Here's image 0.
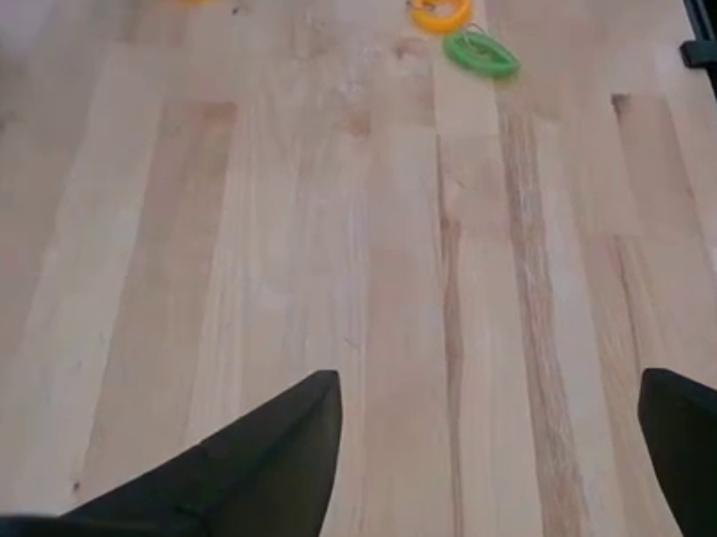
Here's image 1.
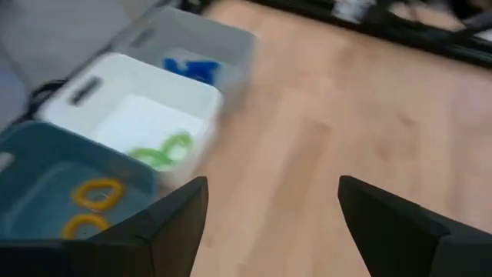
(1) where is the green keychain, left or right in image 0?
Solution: Right.
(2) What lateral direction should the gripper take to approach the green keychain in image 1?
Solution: Left.
